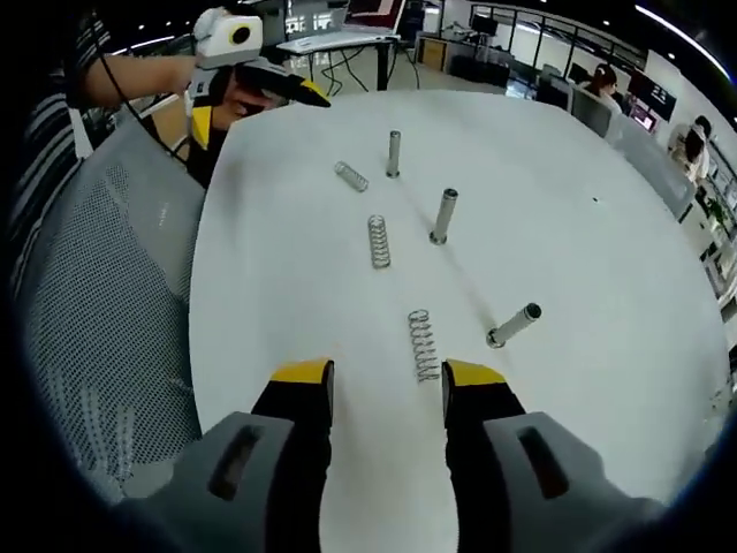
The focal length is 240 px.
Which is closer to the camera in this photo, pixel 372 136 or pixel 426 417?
pixel 426 417

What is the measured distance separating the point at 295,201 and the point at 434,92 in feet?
1.849

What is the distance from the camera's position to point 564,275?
0.205m

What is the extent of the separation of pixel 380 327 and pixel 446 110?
51.7 cm

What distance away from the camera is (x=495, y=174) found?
306 millimetres

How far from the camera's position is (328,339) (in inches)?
6.63

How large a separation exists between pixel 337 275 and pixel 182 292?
6.94 inches

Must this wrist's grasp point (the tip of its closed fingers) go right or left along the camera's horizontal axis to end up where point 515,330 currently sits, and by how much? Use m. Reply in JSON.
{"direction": "right", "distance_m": 0.088}

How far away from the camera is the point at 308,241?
0.222 metres

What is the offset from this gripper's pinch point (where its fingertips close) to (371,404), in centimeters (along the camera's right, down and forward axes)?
(-0.8, 3.0, 1.6)

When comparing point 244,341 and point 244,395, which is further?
point 244,341

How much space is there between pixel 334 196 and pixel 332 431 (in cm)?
22.7

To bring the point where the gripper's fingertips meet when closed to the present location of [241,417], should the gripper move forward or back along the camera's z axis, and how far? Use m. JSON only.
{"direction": "back", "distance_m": 0.066}

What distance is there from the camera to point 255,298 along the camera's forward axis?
0.185 m

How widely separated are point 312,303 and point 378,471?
13.4 centimetres

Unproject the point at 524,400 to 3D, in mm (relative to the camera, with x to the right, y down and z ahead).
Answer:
(109, 101, 137)

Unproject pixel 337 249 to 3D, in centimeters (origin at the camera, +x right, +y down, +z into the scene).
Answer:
(-3.6, -1.4, 21.7)

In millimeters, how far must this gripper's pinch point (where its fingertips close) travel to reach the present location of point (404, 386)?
34

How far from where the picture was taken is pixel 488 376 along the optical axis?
0.084 metres

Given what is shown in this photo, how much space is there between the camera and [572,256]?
221 millimetres

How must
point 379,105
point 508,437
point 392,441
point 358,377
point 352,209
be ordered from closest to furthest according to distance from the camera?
point 508,437
point 392,441
point 358,377
point 352,209
point 379,105

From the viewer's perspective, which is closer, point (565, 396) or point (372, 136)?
point (565, 396)

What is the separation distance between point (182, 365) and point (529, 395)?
11.82 inches

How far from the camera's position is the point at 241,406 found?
0.437 feet

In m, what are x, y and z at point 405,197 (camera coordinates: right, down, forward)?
(0.031, -0.075, 0.262)

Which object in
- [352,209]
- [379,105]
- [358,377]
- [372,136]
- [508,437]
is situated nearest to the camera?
[508,437]

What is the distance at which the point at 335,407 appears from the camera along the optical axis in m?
0.140
